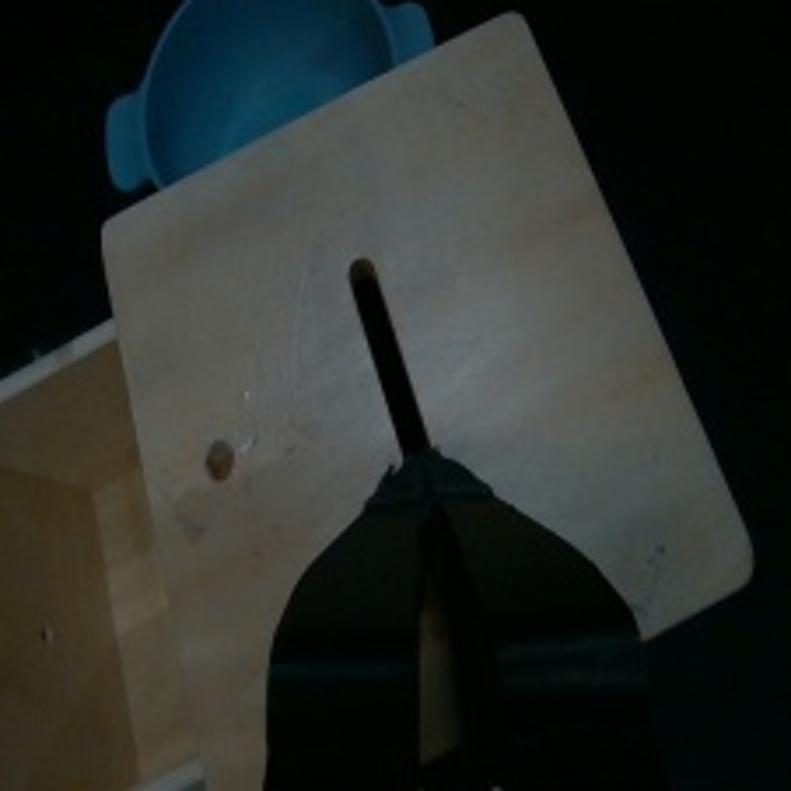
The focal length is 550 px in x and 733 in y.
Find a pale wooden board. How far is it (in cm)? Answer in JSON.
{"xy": [537, 355], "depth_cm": 15.4}
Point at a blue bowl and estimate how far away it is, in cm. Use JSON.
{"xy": [246, 54], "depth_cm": 28.3}
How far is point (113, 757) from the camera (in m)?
0.224
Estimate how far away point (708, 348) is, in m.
0.254
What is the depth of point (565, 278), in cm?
15.7
